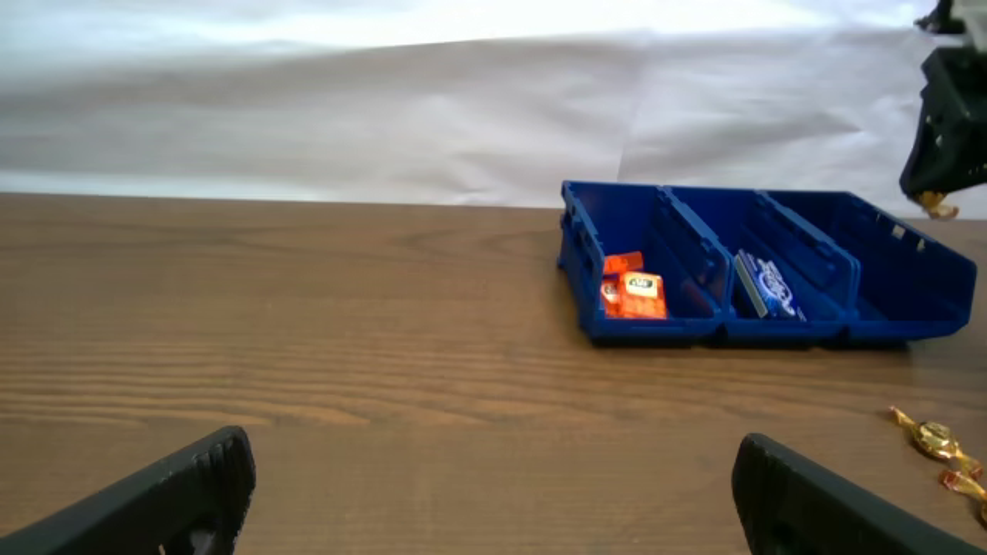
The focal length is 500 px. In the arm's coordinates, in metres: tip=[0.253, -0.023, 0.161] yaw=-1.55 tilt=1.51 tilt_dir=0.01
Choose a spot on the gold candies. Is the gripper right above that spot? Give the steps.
Gold candies: at (936, 447)
Going straight down, the gripper lands: below the picture
Error right in the picture ~ 0.287 m
Error up in the picture ~ 0.169 m
Picture right, in the arm's axes = (cos(yaw), sin(yaw)) = (cos(-1.55), sin(-1.55)) = (0.021, -1.000)
Picture up, in the arm's axes = (-sin(yaw), cos(yaw)) = (1.000, 0.021)
Move = error right * picture right + error up * picture up = 0.287 * (0.021, -1.000) + 0.169 * (1.000, 0.021) = (0.175, -0.283) m
Target = tip + move = (0.253, -0.023) + (0.175, -0.283) = (0.428, -0.306) m
Distance to move = sqrt(0.175**2 + (-0.283)**2) = 0.333 m
Lined up (within 0.02 m)? 0.333 >= 0.02, so no
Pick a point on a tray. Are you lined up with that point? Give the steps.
Tray: at (648, 327)
Going straight down, the gripper lands: below the picture
Error right in the picture ~ 0.119 m
Error up in the picture ~ 0.253 m
Picture right, in the arm's axes = (cos(yaw), sin(yaw)) = (cos(-1.55), sin(-1.55)) = (0.021, -1.000)
Picture up, in the arm's axes = (-sin(yaw), cos(yaw)) = (1.000, 0.021)
Move = error right * picture right + error up * picture up = 0.119 * (0.021, -1.000) + 0.253 * (1.000, 0.021) = (0.255, -0.114) m
Target = tip + move = (0.253, -0.023) + (0.255, -0.114) = (0.508, -0.137) m
Distance to move = sqrt(0.255**2 + (-0.114)**2) = 0.279 m
Lined up (within 0.02 m)? 0.279 >= 0.02, so no
